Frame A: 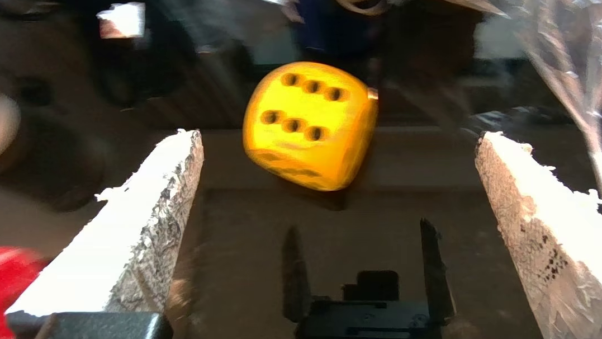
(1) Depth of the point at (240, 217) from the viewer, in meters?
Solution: 0.206
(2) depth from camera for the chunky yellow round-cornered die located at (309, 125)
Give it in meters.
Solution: 0.164
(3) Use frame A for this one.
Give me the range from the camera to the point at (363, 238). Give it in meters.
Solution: 0.189
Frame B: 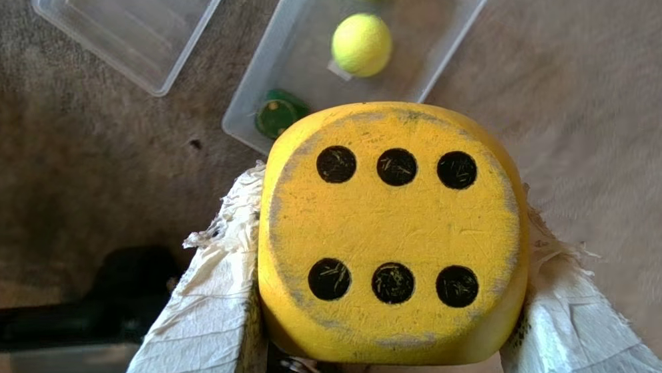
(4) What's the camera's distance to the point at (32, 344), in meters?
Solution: 0.386
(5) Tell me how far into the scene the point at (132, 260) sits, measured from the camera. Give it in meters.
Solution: 0.551
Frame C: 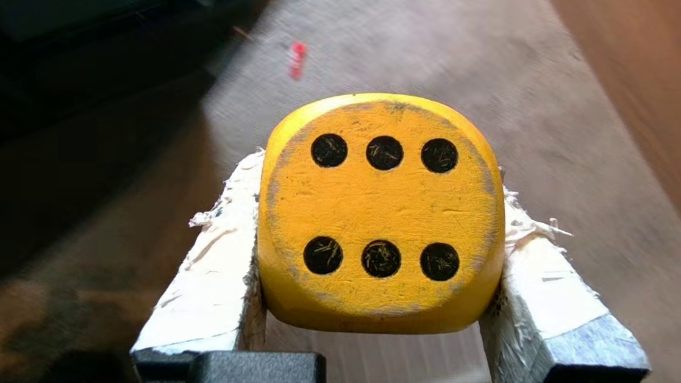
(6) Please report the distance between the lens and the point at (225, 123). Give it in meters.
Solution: 0.668
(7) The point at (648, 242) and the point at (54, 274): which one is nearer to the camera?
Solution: point at (54, 274)
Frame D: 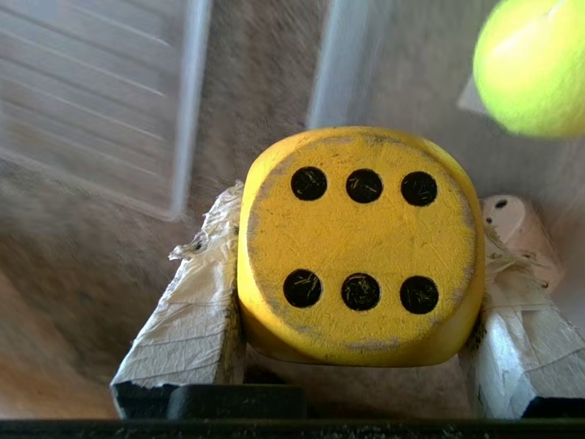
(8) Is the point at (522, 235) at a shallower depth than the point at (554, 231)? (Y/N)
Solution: Y
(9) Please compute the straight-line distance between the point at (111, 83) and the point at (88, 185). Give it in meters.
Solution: 0.106
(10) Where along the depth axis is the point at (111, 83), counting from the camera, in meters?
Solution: 0.277
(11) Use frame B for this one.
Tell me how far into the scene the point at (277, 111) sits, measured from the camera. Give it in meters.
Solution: 0.505
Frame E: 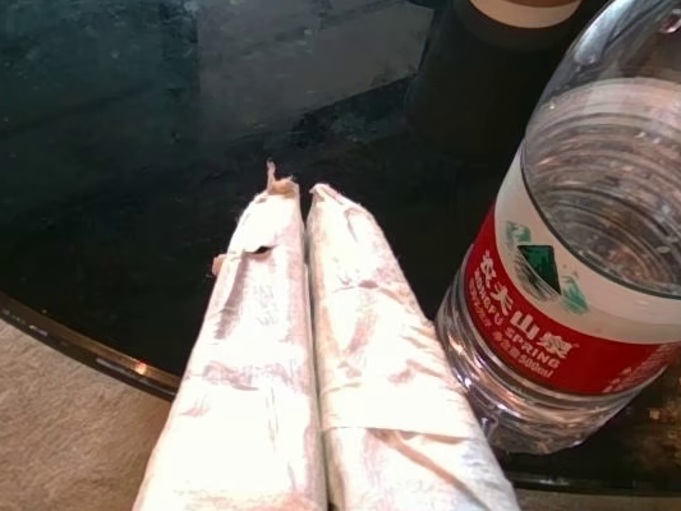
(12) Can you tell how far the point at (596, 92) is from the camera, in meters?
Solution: 0.181
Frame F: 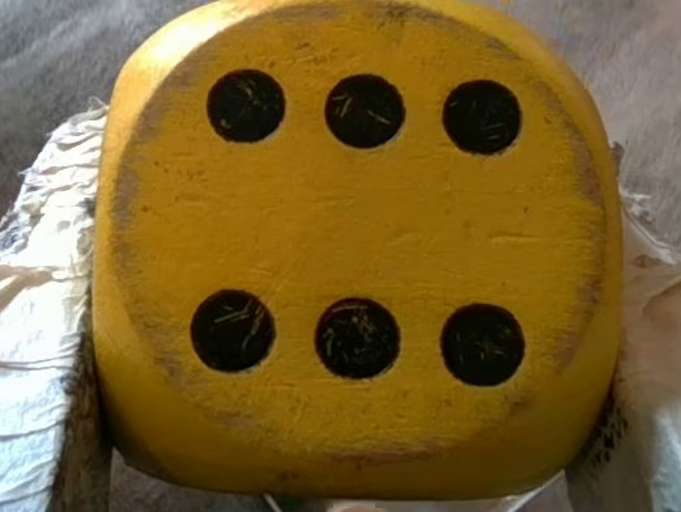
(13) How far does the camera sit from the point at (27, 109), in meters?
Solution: 0.830
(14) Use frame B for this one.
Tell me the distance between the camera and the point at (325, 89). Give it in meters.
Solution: 0.544
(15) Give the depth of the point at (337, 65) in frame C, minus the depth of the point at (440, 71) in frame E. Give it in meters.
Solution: 0.326
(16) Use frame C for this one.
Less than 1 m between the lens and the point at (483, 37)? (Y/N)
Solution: Y
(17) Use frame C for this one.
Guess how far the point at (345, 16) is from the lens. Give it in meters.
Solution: 0.735
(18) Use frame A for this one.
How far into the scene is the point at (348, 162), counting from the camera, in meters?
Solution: 0.170
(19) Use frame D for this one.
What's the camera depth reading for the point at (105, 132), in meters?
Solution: 0.304
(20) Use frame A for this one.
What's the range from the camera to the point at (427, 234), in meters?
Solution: 0.183
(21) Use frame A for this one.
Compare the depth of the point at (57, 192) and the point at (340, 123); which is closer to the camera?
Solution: point at (340, 123)
